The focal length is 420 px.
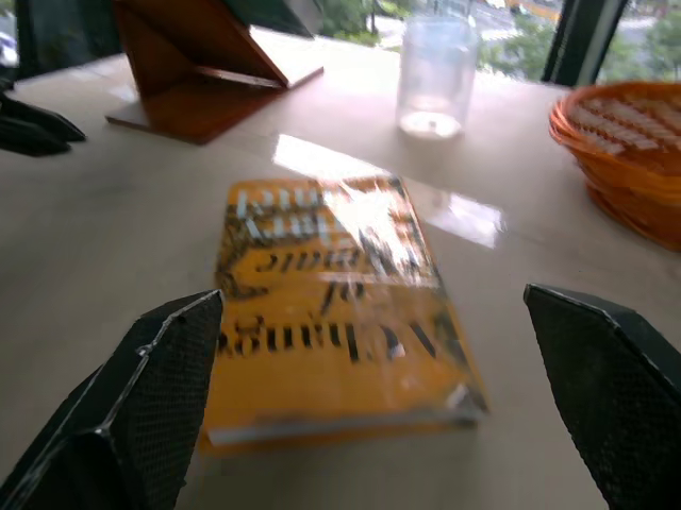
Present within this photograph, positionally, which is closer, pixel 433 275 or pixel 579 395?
pixel 579 395

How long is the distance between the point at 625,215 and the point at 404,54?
0.784ft

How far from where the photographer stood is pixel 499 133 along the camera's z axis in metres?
0.45

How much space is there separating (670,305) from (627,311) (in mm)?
228

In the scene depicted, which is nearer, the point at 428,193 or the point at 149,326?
the point at 149,326

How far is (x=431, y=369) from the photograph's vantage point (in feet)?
0.58

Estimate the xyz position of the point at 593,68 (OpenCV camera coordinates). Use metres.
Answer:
(0.433, -0.313, 0.697)

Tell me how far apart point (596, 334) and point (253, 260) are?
18.1 cm

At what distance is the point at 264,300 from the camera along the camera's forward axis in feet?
0.68

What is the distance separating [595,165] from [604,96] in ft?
0.44

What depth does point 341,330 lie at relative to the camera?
18.9 centimetres

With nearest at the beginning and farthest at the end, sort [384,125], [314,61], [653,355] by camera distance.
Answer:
[653,355], [384,125], [314,61]

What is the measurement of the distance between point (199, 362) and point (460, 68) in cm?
39.0

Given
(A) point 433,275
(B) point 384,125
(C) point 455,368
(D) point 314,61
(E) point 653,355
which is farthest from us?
(D) point 314,61

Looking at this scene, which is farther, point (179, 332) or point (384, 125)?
point (384, 125)

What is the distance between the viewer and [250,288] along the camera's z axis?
21.3 centimetres

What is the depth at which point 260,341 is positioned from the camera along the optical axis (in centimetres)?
18.6

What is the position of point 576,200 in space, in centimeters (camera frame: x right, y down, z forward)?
(19.3, -4.4, 33.3)

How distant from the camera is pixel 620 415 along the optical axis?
68 millimetres

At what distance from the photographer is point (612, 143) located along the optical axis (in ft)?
1.22

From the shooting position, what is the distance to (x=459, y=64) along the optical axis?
0.39 m

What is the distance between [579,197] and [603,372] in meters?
0.31

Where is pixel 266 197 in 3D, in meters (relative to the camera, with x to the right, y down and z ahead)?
(-0.046, -0.039, 0.282)
